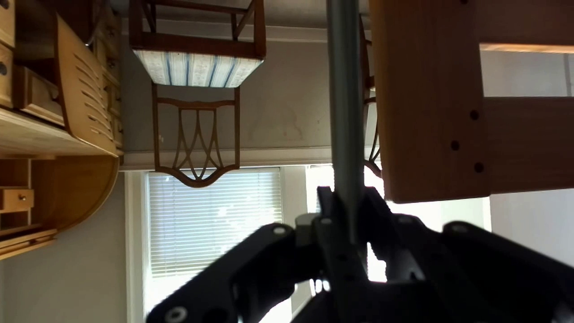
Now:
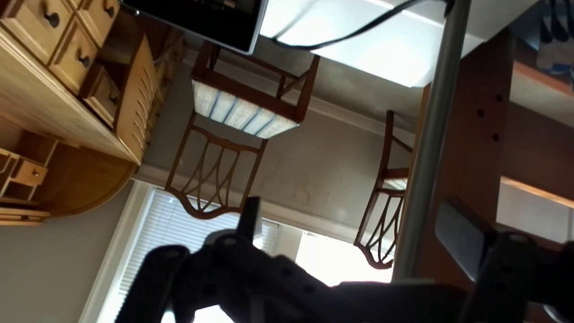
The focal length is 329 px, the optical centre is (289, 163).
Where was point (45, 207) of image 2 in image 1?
[50, 225]
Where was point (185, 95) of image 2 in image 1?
[138, 70]
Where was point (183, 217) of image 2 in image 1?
[185, 191]
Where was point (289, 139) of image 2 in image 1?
[261, 80]
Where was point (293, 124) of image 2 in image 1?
[257, 63]
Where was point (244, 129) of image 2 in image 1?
[210, 84]
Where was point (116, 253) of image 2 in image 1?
[136, 244]
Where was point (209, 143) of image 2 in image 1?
[181, 111]
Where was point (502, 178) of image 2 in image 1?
[481, 46]
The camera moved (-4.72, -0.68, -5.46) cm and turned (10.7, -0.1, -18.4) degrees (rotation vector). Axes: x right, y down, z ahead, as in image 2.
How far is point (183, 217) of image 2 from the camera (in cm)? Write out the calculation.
Match in image 1: (185, 191)
Lens distortion: small
With the camera's turn undone = (185, 191) rotated by (-10.7, 0.1, 18.4) degrees = (170, 218)
Parallax in x = 170 - 183 = -13 px
Pixels from centre = 170 - 289 = -119 px
Depth = (focal length × move right - pixels from centre × move ahead) / parallax = (329 × (-4.72) - (-119) × (-5.46)) / (-13) = (-1552.88 - 649.74) / (-13) = -2202.62 / (-13) = 169.4 cm
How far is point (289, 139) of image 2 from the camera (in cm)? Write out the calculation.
Match in image 1: (261, 80)
Lens distortion: small
With the camera's turn undone = (261, 80) rotated by (-10.7, 0.1, 18.4) degrees = (280, 138)
Parallax in x = 280 - 289 = -9 px, too small to triangulate
Depth by eye ≈ 183.4 cm
